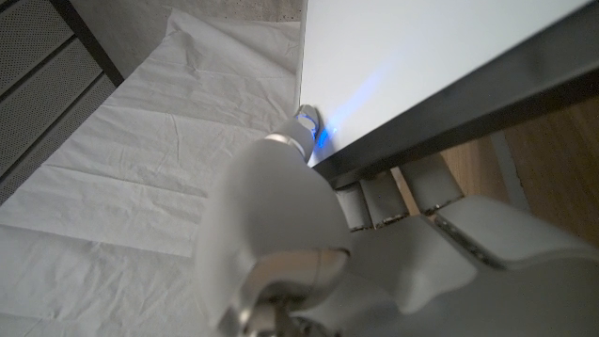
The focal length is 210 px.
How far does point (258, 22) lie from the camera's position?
847mm

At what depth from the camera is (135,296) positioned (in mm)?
361

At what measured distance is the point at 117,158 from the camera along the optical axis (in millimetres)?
489

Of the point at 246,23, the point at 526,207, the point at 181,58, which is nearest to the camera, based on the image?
the point at 526,207

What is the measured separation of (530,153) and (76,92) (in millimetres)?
1774

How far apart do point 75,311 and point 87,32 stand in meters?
1.413

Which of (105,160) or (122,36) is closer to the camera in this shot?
(105,160)

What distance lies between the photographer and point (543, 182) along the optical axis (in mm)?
231

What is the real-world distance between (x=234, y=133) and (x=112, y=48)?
3.959ft

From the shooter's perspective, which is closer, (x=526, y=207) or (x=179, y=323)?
(x=526, y=207)

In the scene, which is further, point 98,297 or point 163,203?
point 163,203

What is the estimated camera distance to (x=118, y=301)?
1.159 ft

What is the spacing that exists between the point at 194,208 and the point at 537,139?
1.854 ft

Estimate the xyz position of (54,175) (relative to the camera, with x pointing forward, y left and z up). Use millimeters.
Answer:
(449, 524, -15)

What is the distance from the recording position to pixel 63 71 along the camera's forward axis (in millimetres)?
1088

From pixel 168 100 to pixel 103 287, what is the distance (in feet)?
1.445

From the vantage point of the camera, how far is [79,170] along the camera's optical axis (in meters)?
0.462

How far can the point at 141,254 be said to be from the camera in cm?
39.6

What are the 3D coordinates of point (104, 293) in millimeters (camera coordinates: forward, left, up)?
(357, 339, -200)

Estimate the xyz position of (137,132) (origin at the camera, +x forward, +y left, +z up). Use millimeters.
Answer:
(532, 407, 82)

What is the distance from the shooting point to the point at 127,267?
38.1 cm

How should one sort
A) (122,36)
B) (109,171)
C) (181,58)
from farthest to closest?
(122,36), (181,58), (109,171)

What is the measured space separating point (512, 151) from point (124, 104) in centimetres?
81.9
